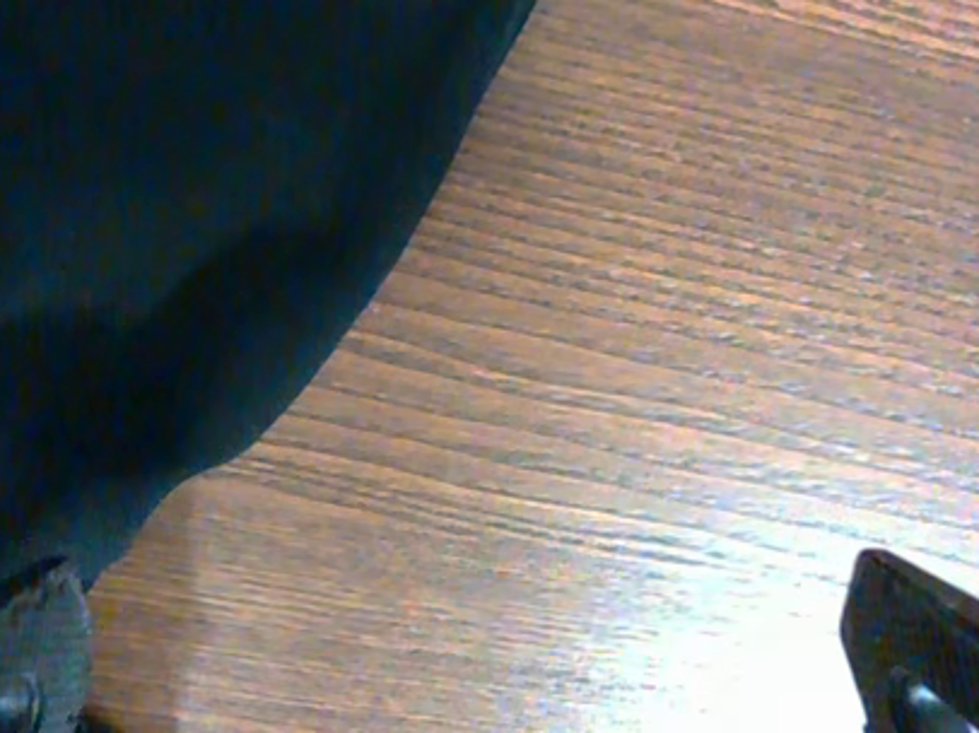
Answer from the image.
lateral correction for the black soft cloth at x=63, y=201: left
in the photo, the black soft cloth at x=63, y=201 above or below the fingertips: above
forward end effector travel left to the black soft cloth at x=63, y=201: 2 inches
